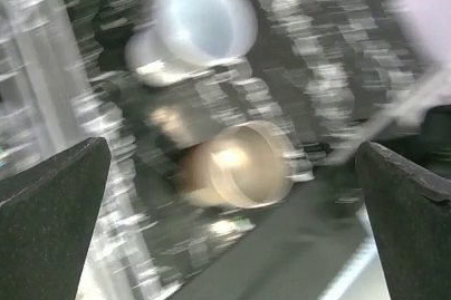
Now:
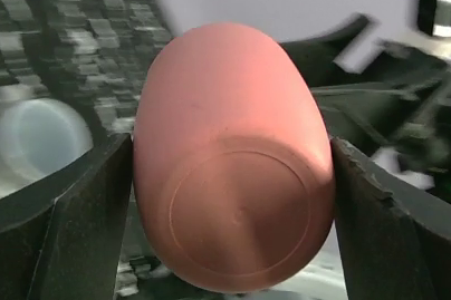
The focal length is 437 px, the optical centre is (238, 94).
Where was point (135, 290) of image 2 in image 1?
[311, 177]
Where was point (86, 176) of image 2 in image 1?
on the gripper
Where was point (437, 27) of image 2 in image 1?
out of view
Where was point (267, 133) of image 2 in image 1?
out of view
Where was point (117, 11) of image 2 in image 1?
out of view
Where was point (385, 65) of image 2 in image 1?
out of view
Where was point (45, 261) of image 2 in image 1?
on the gripper
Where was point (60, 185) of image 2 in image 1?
on the gripper
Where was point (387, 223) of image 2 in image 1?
on the gripper
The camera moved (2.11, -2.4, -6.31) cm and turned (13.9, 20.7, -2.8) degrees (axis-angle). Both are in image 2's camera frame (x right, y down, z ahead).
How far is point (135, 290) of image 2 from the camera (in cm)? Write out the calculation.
In image 1: (311, 177)
Lens distortion: small
Without the rotation = (311, 177) rotated by (-13.9, -20.7, 2.8) degrees = (143, 297)
Shift in x = 143 − 135 = 8 px, too small to triangulate
Depth ≈ 55.0 cm
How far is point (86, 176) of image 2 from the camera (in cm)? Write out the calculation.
In image 1: it moves with the camera, so can't triangulate
Depth ≈ 10.2 cm
